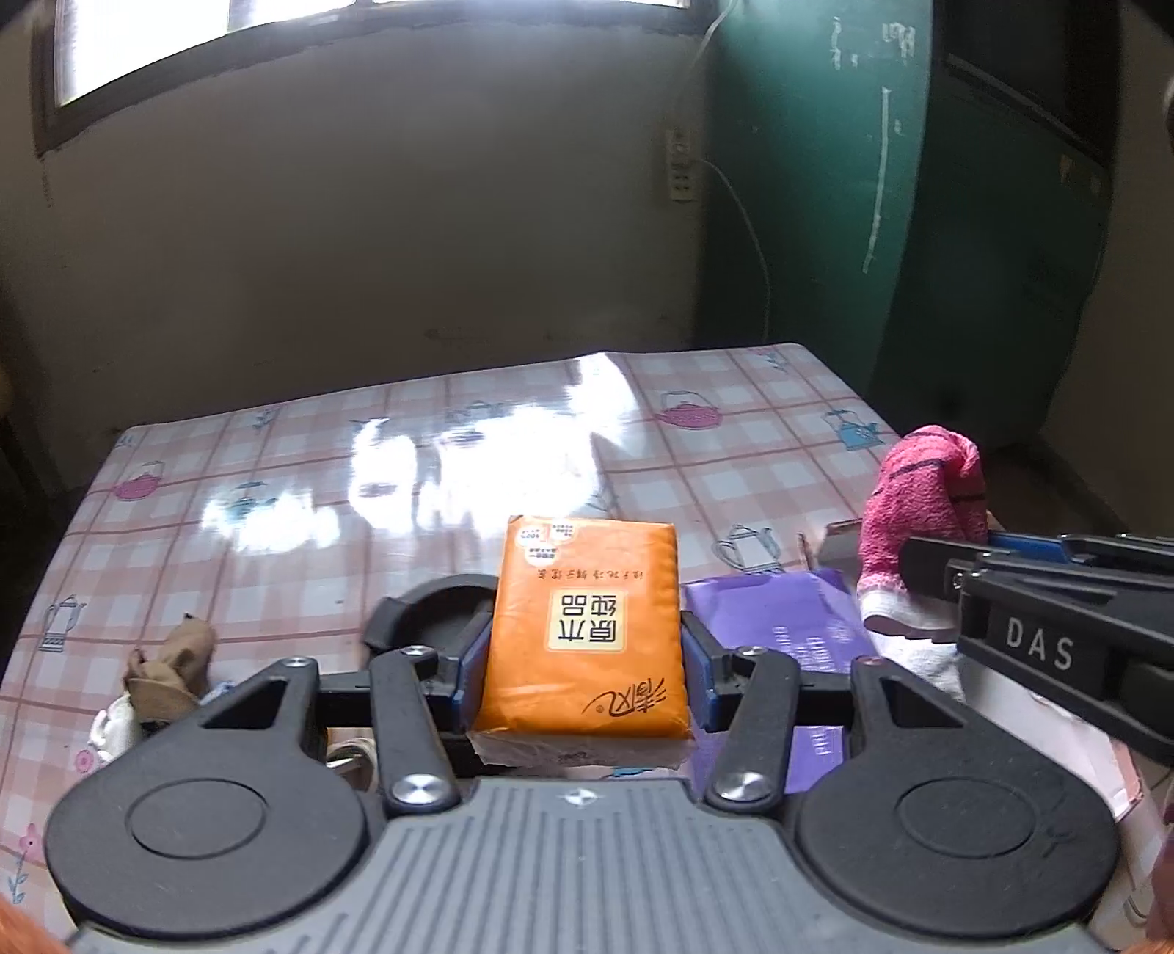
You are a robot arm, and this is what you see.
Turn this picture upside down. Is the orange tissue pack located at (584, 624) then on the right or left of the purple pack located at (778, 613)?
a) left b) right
b
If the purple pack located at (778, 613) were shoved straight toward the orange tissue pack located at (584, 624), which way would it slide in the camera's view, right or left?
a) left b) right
a
